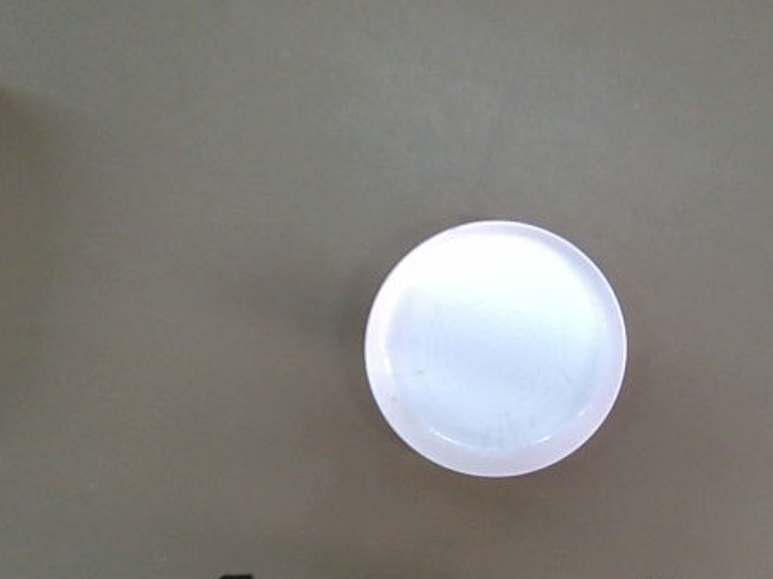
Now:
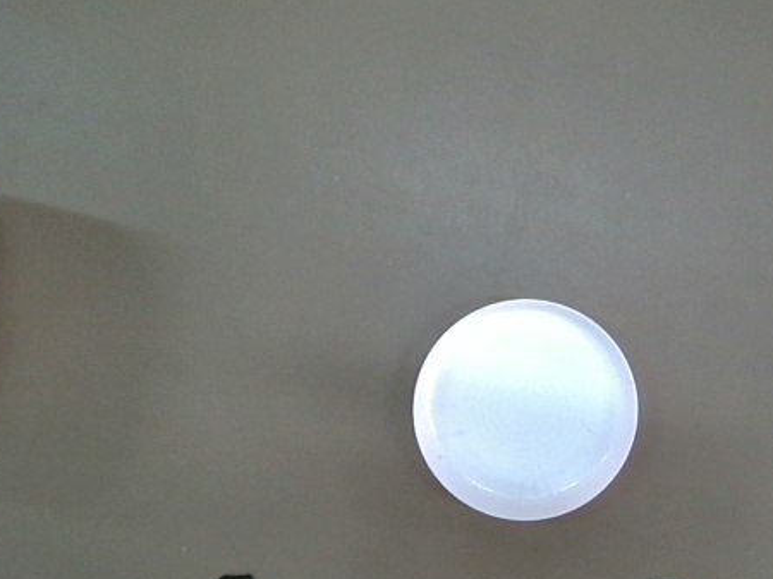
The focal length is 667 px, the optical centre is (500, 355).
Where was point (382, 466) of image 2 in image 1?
[326, 405]
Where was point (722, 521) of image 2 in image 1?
[706, 488]
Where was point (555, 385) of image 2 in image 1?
[533, 325]
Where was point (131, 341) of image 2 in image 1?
[27, 238]
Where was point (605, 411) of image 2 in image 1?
[587, 359]
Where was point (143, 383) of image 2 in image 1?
[42, 291]
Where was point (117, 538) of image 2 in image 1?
[12, 469]
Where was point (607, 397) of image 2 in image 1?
[591, 343]
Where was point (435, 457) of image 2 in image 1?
[388, 399]
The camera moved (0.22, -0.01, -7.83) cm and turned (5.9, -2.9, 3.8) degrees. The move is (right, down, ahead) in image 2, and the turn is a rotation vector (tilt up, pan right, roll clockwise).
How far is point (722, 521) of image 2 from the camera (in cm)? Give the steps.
Same point in image 1: (706, 488)
Lens distortion: small
Without the rotation = (706, 488) rotated by (-5.9, 2.9, -3.8) degrees = (761, 548)
Parallax in x = 761 - 722 = 39 px
Pixels from centre = 761 - 500 = 261 px
Depth = (focal length * move right - pixels from centre * move ahead) / parallax = (667 * 0.22 - 261 * (-7.83)) / 39 = (146.74 - (-2043.63)) / 39 = 2190.37 / 39 = 56.2 cm
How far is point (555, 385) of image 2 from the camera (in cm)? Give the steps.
Same point in image 1: (533, 325)
Lens distortion: small
Without the rotation = (533, 325) rotated by (-5.9, 2.9, -3.8) degrees = (567, 390)
Parallax in x = 567 - 555 = 12 px
Pixels from centre = 567 - 500 = 67 px
Depth = (focal length * move right - pixels from centre * move ahead) / parallax = (667 * 0.22 - 67 * (-7.83)) / 12 = (146.74 - (-524.61)) / 12 = 671.35 / 12 = 55.9 cm
